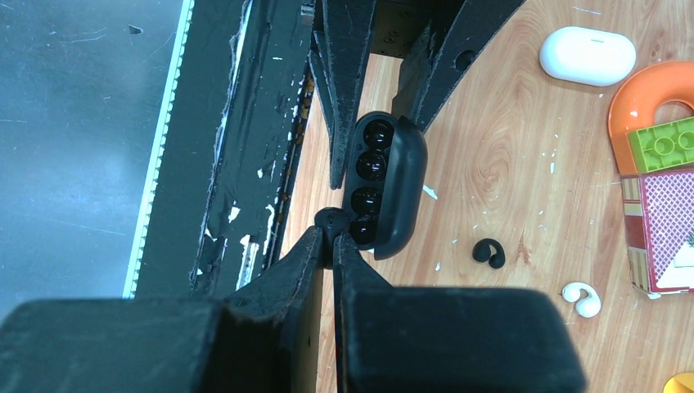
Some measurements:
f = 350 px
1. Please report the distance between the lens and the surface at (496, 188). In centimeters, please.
29.4
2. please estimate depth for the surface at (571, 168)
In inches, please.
11.3
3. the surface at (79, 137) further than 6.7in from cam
yes
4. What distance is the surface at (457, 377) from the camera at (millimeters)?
30
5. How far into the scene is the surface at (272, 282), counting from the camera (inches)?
3.4
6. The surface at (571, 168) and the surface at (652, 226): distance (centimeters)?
6.8
